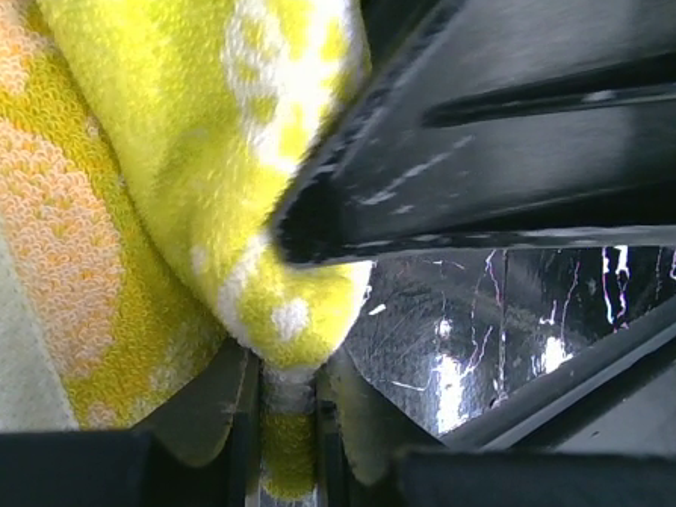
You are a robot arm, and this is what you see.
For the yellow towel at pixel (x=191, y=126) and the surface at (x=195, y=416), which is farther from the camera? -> the yellow towel at pixel (x=191, y=126)
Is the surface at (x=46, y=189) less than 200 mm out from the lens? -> yes
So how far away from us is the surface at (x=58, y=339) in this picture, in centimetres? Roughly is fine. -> 13 cm
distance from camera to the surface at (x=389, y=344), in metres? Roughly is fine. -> 0.19 m
